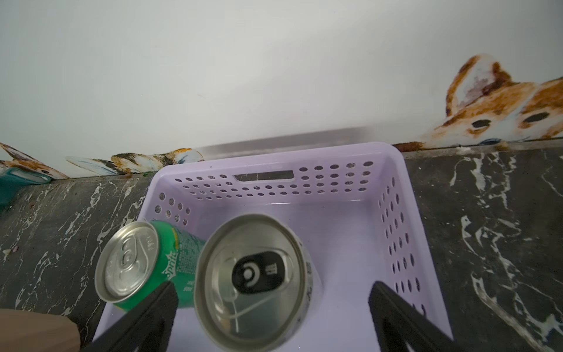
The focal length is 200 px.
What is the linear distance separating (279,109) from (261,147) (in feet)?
0.24

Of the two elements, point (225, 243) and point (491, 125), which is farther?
point (491, 125)

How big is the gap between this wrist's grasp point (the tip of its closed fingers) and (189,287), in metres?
0.11

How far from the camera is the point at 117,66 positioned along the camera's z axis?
0.21 meters

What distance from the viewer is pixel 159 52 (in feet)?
0.64

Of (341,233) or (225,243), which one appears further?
(341,233)

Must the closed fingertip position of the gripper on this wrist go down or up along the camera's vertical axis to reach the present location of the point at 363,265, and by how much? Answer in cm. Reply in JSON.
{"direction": "down", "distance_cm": 3.4}

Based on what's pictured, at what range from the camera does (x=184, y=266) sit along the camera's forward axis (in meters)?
0.16

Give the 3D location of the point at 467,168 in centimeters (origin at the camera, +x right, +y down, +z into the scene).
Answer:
(22.1, -1.1, 22.3)

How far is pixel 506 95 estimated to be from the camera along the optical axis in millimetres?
194

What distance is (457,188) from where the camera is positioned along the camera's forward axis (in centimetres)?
21.6

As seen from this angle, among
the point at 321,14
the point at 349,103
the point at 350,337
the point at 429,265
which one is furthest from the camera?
the point at 349,103

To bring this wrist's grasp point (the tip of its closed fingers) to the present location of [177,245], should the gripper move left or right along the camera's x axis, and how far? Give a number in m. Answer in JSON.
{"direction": "left", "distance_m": 0.078}

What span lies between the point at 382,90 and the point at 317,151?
0.311 feet

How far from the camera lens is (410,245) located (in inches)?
5.51

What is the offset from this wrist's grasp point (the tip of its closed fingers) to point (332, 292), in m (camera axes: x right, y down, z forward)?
(0.060, 0.059, 0.108)

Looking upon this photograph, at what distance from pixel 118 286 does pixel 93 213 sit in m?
0.30

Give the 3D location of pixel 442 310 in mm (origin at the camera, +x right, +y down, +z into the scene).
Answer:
(98, 71, 113)

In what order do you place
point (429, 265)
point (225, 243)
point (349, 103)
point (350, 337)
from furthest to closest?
1. point (349, 103)
2. point (350, 337)
3. point (429, 265)
4. point (225, 243)

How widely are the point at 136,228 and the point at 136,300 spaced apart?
2.02 inches

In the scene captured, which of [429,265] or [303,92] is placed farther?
[303,92]

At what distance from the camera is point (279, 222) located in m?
0.10

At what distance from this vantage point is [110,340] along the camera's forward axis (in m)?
0.06

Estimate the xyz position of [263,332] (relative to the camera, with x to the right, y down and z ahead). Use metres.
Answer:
(-0.004, 0.059, 0.081)

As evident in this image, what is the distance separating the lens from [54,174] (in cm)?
45.8

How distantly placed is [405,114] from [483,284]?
168 mm

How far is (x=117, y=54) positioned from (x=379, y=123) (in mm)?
297
